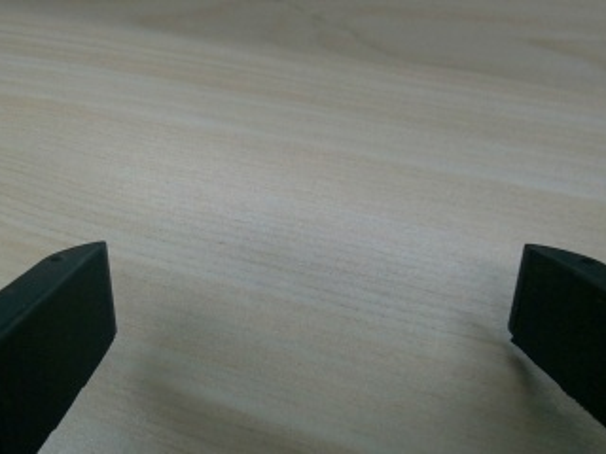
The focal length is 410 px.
Check which of the surface at (x=415, y=307) and the surface at (x=6, y=40) is farther from the camera. surface at (x=6, y=40)
Straight-line distance, the surface at (x=93, y=297) to the surface at (x=6, y=40)? Report lengths in centimetres. Digits only. 28.1
Depth reading at the surface at (x=93, y=297)? Report lengths in centimetres. Digits only. 8.8
Along the viewing direction, how far away is the surface at (x=266, y=171)? Report lengths in centimetres. Digits only. 19.5
Next: the surface at (x=133, y=44) or the surface at (x=44, y=227), which is closer to the camera? surface at (x=44, y=227)
What's the camera's distance to the surface at (x=243, y=390)? Report lengths in centimetres. Digits only. 13.9
Calculate the distance from the surface at (x=44, y=227) to the surface at (x=133, y=44). Report lengths in centimetres. Digits only. 14.4
